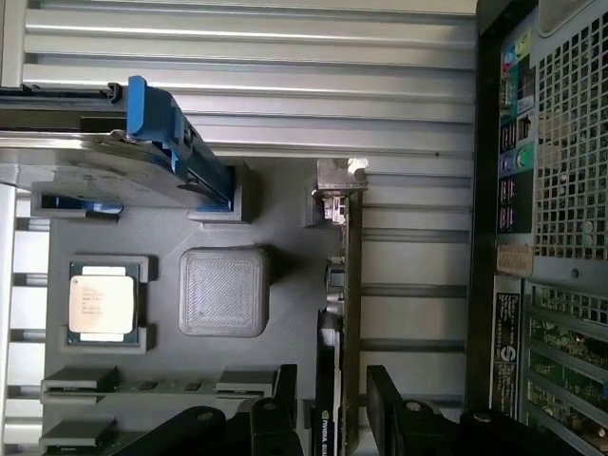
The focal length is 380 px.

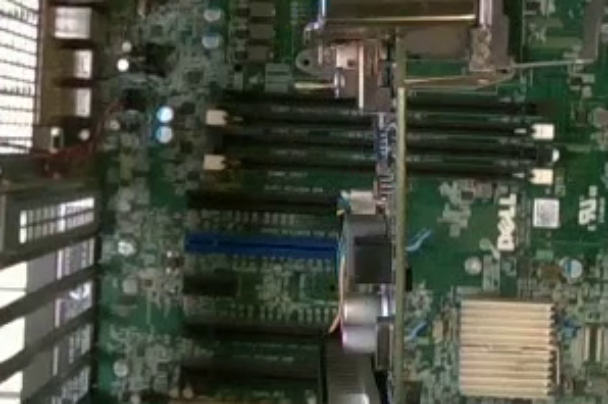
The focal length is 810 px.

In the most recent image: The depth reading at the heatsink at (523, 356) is 14.6 in.
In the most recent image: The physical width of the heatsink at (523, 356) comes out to 1.8 in.
